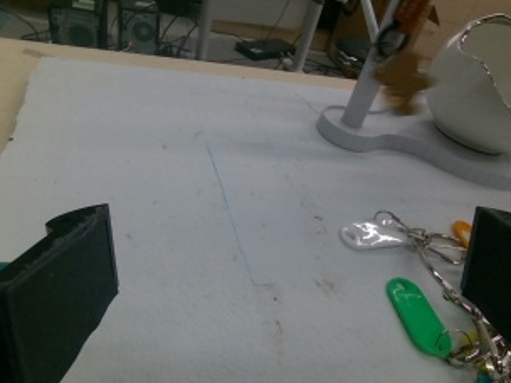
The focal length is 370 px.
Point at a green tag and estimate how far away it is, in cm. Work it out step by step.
Location: (426, 330)
Edges: (393, 279), (443, 356)
Size in pixels = √((443 − 393)² + (356 − 279)²) = 92 px
Real size ≈ 4.7 cm
Distance = focal length × real size ÷ size in pixels = 370 × 4.7 ÷ 92 = 18.9 cm
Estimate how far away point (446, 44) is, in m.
0.347
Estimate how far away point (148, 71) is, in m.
0.355
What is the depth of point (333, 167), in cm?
30.1
